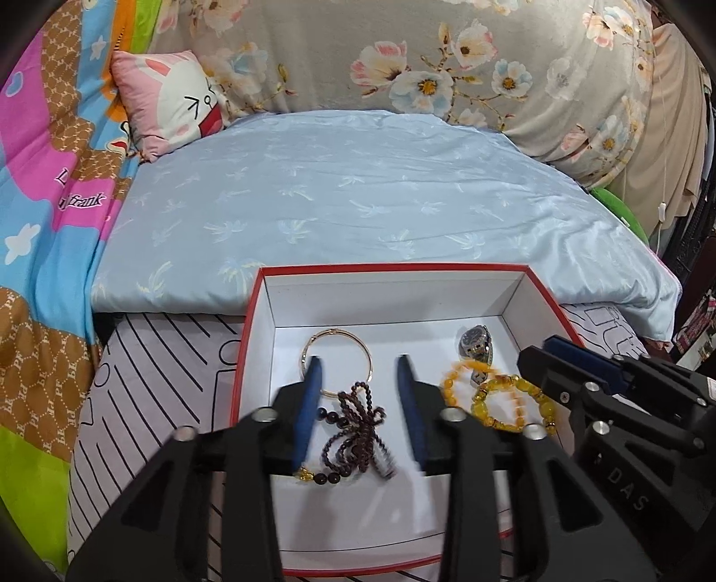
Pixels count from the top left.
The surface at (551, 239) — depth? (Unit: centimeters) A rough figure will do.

33 cm

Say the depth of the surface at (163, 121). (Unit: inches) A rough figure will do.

18 in

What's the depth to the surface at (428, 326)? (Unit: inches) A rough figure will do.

10 in

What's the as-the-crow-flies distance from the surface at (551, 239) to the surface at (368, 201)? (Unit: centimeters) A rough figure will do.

28 cm

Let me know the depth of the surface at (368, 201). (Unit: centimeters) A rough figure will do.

34 cm

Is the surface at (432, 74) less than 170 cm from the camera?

yes

